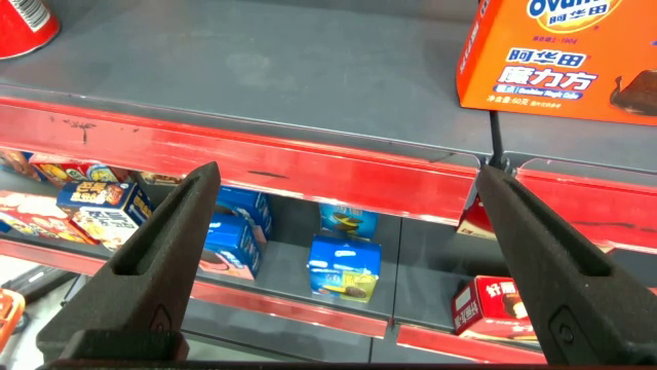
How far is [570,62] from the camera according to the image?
0.578ft

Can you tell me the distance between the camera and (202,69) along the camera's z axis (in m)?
0.25

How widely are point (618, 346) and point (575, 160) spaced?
15.4 cm

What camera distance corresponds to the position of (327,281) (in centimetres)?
49.9

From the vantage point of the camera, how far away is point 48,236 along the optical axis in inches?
24.78

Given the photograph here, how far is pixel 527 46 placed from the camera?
0.570 ft

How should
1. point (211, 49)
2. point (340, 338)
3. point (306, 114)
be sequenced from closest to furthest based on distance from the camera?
1. point (306, 114)
2. point (211, 49)
3. point (340, 338)

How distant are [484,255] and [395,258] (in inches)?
6.13

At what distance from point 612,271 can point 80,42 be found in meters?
0.36

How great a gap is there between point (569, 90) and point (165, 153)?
25.4cm

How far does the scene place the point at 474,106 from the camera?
0.21m

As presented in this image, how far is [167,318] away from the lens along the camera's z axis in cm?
8.2

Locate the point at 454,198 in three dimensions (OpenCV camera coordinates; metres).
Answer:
(0.078, 0.009, 0.205)

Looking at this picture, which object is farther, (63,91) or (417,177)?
(63,91)

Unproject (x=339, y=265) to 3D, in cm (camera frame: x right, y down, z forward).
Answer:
(1.7, 11.2, 46.2)

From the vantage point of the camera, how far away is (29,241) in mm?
635

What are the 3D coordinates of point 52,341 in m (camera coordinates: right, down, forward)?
(-0.050, 0.029, 0.061)

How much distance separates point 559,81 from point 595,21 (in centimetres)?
3.5

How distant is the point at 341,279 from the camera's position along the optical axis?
0.48 meters

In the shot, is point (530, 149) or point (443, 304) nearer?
point (530, 149)

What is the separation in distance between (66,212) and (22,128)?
0.34m

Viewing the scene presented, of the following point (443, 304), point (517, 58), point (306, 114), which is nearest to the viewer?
point (517, 58)
